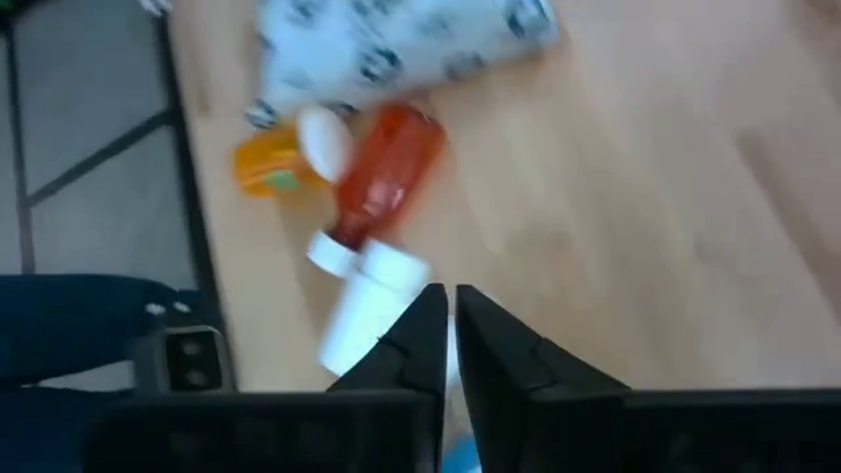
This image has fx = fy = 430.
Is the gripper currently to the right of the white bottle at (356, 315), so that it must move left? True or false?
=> True.
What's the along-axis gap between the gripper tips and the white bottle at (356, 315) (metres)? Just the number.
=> 0.088
